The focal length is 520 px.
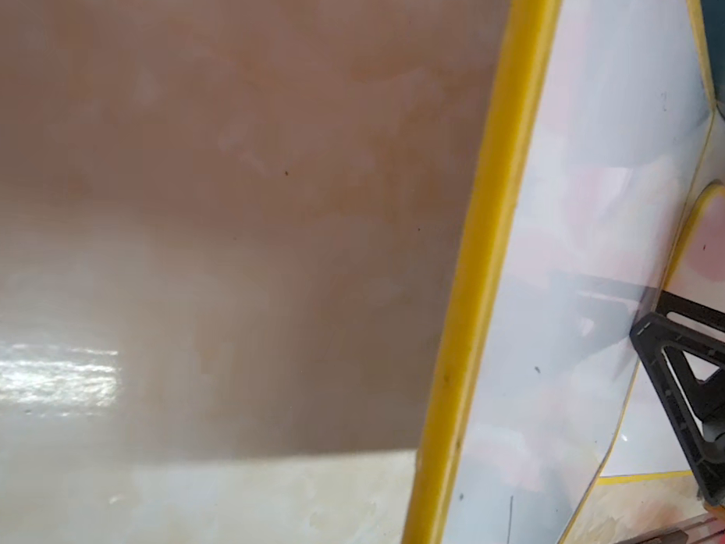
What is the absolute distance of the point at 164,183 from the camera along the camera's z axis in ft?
0.479

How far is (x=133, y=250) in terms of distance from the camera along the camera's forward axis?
14.7 cm

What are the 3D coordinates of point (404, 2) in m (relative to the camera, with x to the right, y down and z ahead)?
(0.014, -0.078, 0.168)

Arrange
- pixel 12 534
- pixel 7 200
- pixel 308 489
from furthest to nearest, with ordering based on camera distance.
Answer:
pixel 308 489
pixel 12 534
pixel 7 200

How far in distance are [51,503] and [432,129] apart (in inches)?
6.35

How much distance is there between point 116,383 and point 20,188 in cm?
5.4

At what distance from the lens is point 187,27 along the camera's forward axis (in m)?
0.139

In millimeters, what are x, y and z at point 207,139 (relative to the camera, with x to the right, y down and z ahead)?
(-41, -33, 149)

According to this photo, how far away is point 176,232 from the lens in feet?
0.497

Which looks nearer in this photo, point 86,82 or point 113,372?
point 86,82

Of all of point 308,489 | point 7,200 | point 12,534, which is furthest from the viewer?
point 308,489

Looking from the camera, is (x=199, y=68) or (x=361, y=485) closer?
(x=199, y=68)

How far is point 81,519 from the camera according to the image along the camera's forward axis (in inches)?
6.33

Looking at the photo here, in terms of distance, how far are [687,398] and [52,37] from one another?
0.266 m

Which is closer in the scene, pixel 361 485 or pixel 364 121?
pixel 364 121

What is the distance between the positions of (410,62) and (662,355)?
17.1 cm

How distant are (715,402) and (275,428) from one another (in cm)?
19.8

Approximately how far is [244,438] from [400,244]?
3.34 inches

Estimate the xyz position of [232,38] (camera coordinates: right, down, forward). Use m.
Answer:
(-0.033, -0.056, 0.145)

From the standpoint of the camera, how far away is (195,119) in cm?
14.6

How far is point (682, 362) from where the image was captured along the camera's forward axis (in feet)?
0.774

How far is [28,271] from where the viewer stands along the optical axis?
5.33 inches

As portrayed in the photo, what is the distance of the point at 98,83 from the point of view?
13.2 cm
